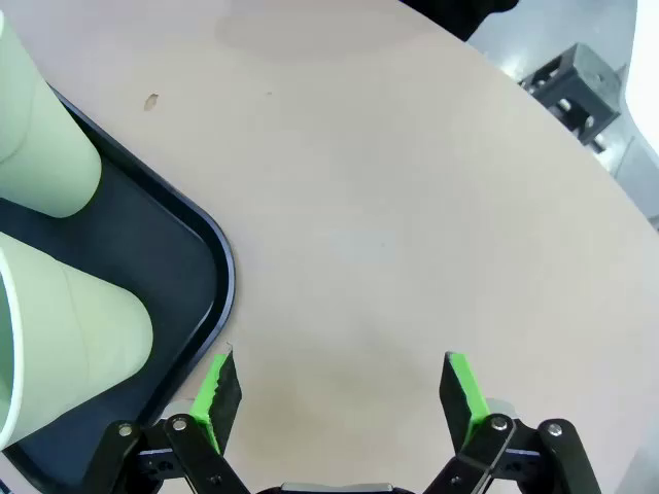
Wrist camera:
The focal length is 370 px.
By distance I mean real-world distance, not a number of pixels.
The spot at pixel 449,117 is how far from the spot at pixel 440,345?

Going straight from the spot at pixel 440,345 to the spot at pixel 449,117 covers 18.5 cm.

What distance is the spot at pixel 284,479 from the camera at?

In camera coordinates, the spot at pixel 284,479 has a depth of 22.6 cm.

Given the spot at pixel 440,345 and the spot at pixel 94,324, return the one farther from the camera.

Of the pair the spot at pixel 440,345 and the spot at pixel 94,324, the one farther out is the spot at pixel 440,345.

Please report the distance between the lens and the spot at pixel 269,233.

Looking through the camera, the spot at pixel 269,233 is about 25.5 cm away.

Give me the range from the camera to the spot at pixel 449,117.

The camera depth at the spot at pixel 449,117 is 28.9 cm.

